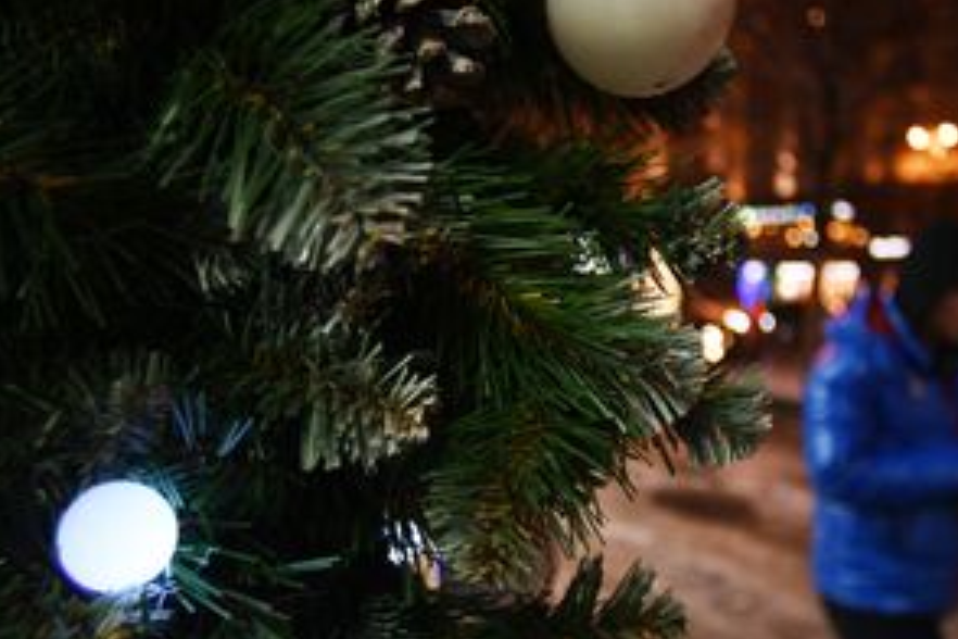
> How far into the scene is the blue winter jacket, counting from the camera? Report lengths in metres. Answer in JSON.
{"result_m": 2.46}
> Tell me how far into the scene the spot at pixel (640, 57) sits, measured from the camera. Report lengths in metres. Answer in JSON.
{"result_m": 0.86}
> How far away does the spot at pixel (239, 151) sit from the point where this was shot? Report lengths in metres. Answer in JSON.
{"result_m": 0.71}
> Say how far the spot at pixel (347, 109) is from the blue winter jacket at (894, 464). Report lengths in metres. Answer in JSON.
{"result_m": 2.05}
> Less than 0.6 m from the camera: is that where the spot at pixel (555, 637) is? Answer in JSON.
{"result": false}
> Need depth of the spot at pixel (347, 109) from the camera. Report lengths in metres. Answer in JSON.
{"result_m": 0.72}
